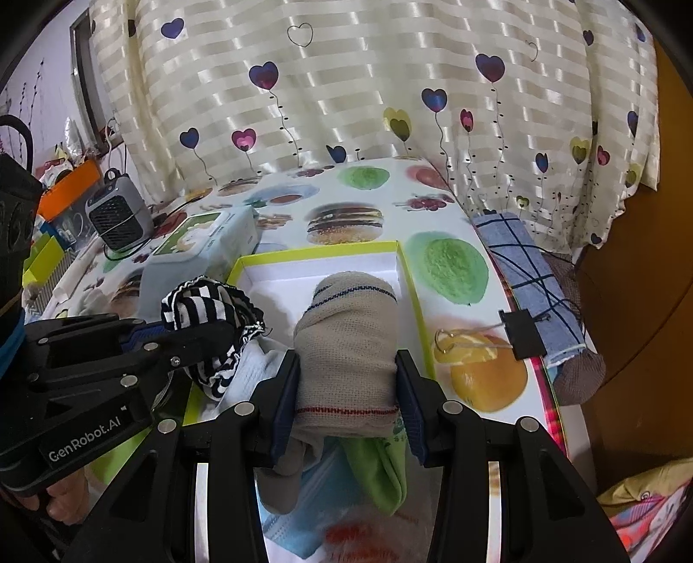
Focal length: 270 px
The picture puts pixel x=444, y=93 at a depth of thirty-four centimetres.
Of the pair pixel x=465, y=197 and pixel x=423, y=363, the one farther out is pixel x=465, y=197.
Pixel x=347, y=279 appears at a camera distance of twelve centimetres.
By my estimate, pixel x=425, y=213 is thirty-one centimetres from the camera.
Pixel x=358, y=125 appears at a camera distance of forty-six centimetres.
